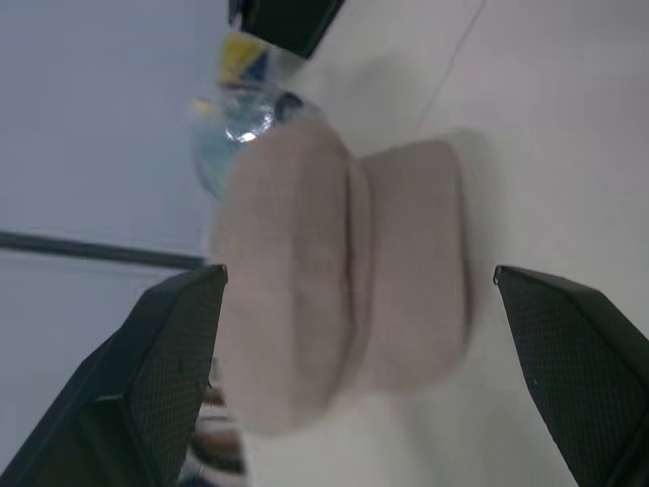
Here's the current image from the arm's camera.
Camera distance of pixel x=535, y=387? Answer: ~3.5 in
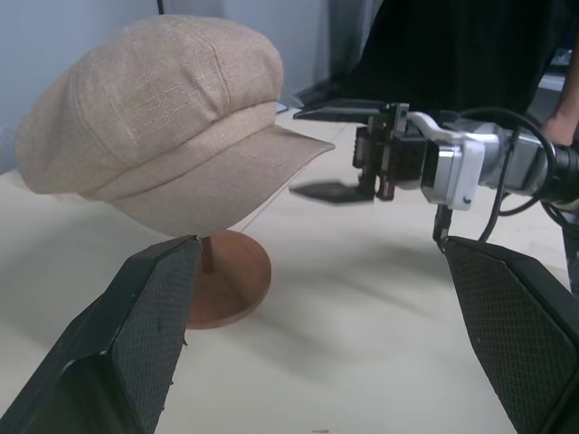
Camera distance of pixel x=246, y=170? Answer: ~9.6 in
